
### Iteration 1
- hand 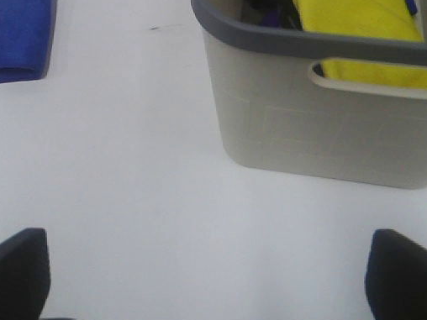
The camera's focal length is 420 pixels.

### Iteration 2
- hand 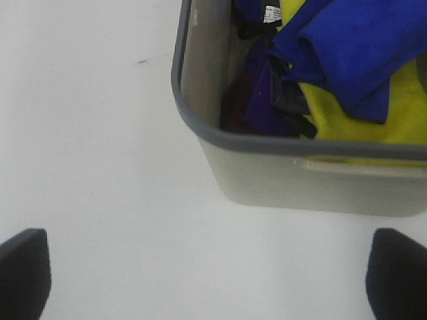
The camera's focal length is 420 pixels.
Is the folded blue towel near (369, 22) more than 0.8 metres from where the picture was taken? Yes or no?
no

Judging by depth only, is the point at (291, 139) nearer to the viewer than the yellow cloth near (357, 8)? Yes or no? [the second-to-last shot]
yes

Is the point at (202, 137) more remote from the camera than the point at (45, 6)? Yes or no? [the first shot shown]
no

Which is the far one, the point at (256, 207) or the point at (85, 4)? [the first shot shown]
point at (85, 4)

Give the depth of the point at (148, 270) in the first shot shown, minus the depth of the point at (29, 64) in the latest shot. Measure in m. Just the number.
-0.135

